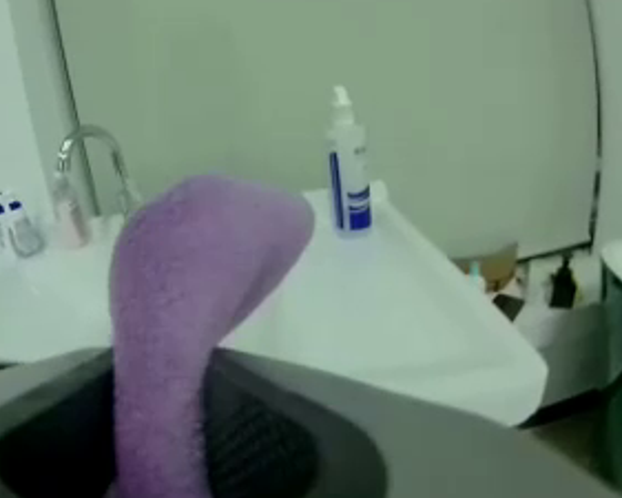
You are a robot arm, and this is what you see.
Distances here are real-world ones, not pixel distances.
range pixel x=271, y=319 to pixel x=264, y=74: 64 cm
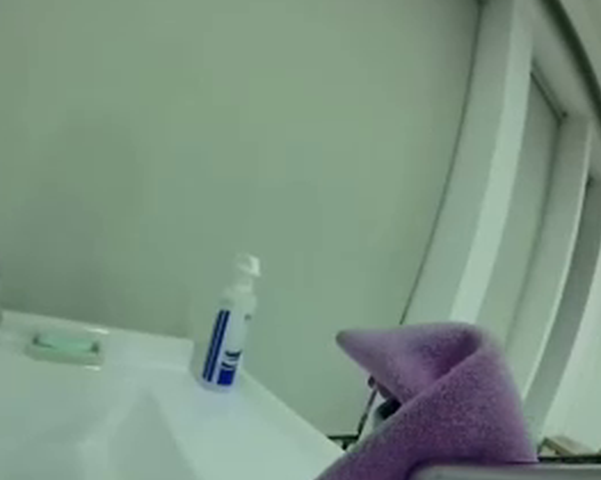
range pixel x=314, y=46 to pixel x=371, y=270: 73 cm
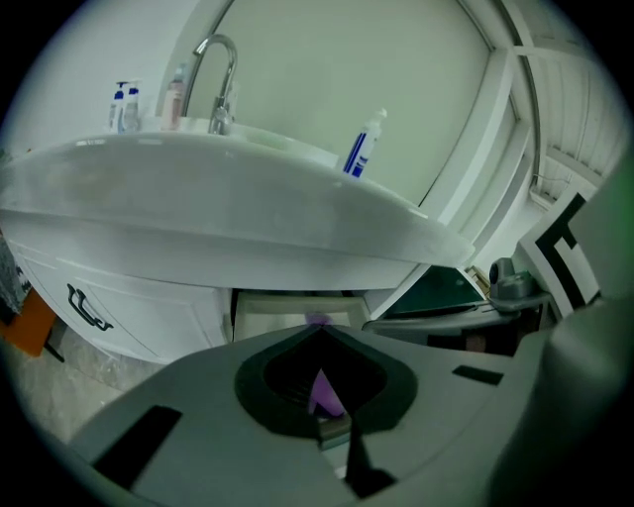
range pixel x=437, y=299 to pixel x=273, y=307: 78 cm
